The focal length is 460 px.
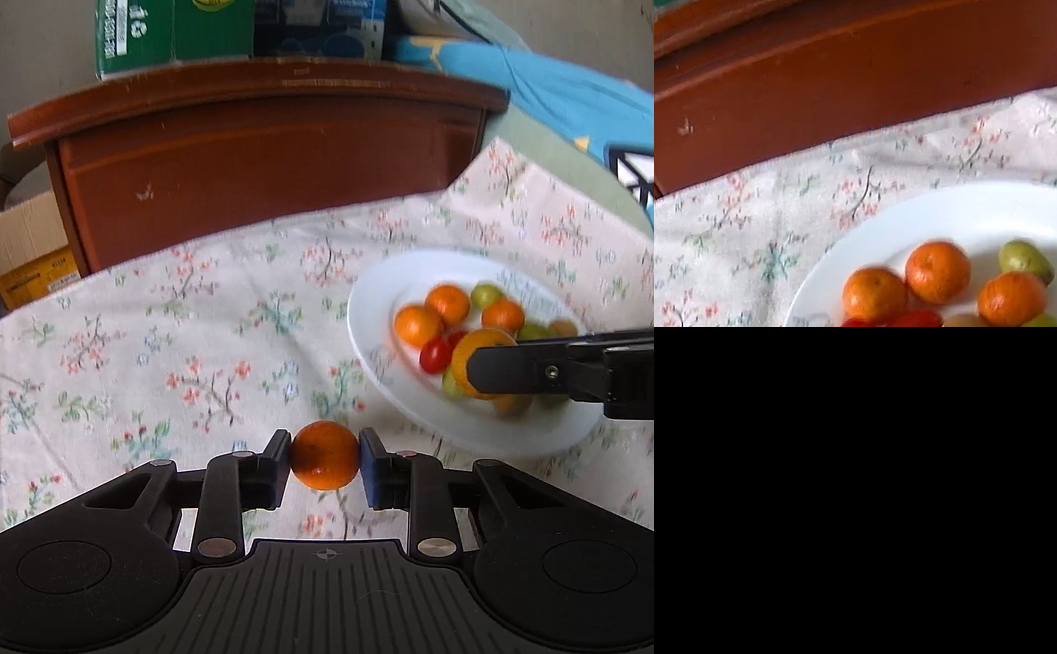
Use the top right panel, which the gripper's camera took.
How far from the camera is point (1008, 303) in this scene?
190 millimetres

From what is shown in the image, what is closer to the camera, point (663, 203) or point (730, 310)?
point (730, 310)

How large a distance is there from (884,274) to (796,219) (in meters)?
0.126

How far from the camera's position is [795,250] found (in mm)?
308

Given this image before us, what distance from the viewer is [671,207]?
1.309ft

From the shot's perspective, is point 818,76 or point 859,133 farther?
point 859,133

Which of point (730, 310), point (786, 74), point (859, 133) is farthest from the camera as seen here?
point (859, 133)

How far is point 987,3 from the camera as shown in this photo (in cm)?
32.0

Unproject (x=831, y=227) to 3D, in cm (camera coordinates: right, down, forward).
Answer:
(-1.6, 4.4, 31.8)

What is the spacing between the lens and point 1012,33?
33.2 cm

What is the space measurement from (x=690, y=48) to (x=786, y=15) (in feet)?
0.255

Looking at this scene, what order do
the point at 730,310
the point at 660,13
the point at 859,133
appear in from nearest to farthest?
the point at 730,310, the point at 660,13, the point at 859,133

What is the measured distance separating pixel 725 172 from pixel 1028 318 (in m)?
0.292

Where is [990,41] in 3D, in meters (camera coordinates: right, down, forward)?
(0.105, -0.096, 0.336)

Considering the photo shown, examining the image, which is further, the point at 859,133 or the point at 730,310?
the point at 859,133

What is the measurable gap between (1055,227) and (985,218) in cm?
4.4

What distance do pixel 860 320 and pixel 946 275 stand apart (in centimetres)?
4.7

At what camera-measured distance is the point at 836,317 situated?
9.26 inches

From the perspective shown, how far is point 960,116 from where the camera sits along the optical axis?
14.50 inches

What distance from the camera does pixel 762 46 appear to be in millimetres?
337

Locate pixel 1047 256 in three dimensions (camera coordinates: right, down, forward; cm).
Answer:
(10.7, 4.6, 23.6)

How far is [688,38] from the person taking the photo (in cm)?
31.8

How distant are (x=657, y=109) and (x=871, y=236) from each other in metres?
0.215
